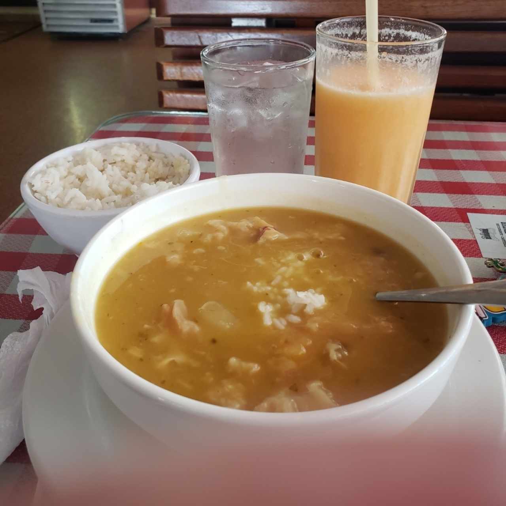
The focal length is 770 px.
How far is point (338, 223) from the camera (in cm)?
44.5
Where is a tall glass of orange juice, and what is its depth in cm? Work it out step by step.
Location: (374, 99)
Opposite edges: (366, 184), (383, 16)
Size in pixels = sqrt((383 - 366)^2 + (184 - 16)^2) = 169 px
Physical size: about 11.1 cm
Distance = focal length * physical size / size in pixels = 770 * 11.1 / 169 = 50.6 cm
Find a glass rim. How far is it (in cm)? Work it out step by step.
Location: (383, 44)
Opposite edges: (316, 30), (446, 33)
Size in pixels = sqrt((446 - 316)^2 + (33 - 30)^2) = 130 px
Physical size: about 8.2 cm
Distance = focal length * physical size / size in pixels = 770 * 8.2 / 130 = 48.6 cm
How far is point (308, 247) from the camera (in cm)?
43.0
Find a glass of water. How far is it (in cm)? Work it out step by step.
Location: (258, 104)
Opposite edges: (258, 171), (259, 38)
Size in pixels = sqrt((259 - 258)^2 + (171 - 38)^2) = 133 px
Physical size: about 9.2 cm
Distance = focal length * physical size / size in pixels = 770 * 9.2 / 133 = 53.3 cm
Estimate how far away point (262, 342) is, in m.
0.372
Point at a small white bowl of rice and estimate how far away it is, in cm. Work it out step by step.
Location: (101, 184)
Opposite edges: (30, 208), (191, 153)
Size in pixels = sqrt((191 - 30)^2 + (208 - 153)^2) = 170 px
Physical size: about 11.4 cm
Distance = focal length * physical size / size in pixels = 770 * 11.4 / 170 = 51.6 cm
